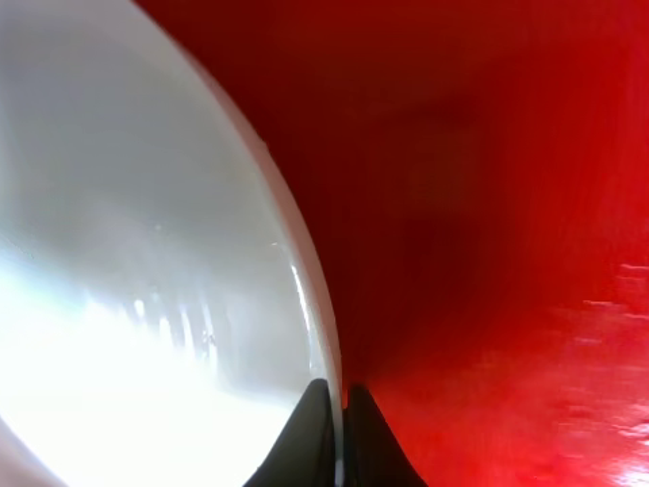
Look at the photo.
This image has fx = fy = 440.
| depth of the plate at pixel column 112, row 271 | 4.8 inches |
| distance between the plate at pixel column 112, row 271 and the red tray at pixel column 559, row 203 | 4.4 inches |
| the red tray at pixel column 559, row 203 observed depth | 3.2 inches |
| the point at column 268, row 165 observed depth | 4.0 inches |
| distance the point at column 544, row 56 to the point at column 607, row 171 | 0.9 inches |
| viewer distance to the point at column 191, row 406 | 4.9 inches |
